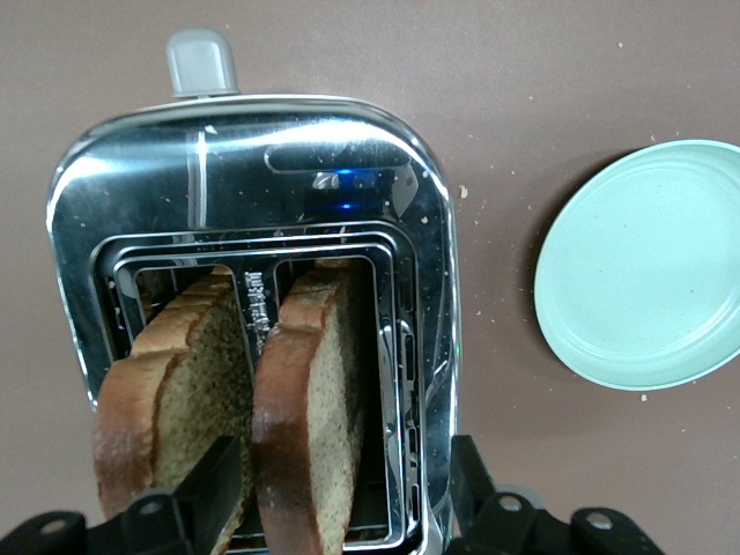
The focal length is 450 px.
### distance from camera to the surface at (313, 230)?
16cm

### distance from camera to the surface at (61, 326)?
36cm

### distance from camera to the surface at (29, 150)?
32cm

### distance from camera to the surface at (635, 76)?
31cm

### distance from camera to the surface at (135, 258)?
16cm

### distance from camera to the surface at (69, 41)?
29cm

